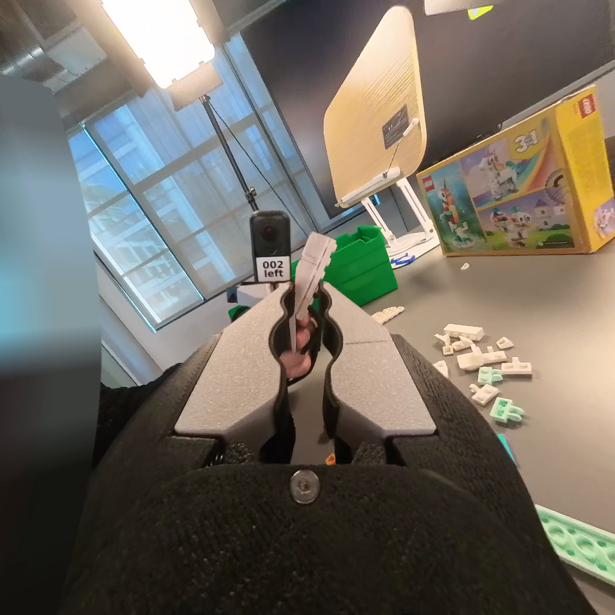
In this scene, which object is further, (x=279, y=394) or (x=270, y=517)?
(x=279, y=394)

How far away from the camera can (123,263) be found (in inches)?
113.61

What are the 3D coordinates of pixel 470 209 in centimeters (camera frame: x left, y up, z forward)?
(-21.8, 13.1, 34.4)

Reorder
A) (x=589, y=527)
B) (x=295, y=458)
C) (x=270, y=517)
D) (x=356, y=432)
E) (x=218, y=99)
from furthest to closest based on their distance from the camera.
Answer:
(x=218, y=99) → (x=295, y=458) → (x=589, y=527) → (x=356, y=432) → (x=270, y=517)

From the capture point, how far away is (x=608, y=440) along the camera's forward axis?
0.413 ft

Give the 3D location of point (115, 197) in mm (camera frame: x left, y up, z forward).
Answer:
(2017, 1154, 2715)

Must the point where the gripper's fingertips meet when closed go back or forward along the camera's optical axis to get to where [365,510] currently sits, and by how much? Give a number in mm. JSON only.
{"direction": "back", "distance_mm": 106}

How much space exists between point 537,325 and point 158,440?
0.881 feet

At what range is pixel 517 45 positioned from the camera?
1.305 metres

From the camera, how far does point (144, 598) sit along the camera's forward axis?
0.038 m

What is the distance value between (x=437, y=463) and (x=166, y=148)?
339.0 centimetres

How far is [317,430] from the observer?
232 millimetres

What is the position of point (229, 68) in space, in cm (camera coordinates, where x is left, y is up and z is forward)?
(75.0, 230.8, 249.1)

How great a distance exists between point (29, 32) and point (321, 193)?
2133 mm

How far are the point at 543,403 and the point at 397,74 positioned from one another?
1.656 feet

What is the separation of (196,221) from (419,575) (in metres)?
3.210

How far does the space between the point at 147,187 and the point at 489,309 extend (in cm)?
333.2

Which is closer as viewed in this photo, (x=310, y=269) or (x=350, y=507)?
(x=350, y=507)

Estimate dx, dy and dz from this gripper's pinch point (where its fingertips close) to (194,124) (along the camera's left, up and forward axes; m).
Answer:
(1.133, 1.827, 2.436)

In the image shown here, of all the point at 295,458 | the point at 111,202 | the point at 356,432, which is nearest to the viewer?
the point at 356,432

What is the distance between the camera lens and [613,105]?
267.4cm

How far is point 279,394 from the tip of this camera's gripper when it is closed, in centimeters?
8.9

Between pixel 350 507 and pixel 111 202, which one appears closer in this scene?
pixel 350 507

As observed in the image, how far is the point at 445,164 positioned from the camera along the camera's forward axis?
0.344m

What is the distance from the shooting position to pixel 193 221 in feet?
9.292

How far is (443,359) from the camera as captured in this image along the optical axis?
23.1 centimetres

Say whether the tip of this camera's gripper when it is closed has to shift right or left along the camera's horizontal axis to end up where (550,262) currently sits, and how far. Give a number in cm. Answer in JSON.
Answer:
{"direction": "right", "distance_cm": 26.2}
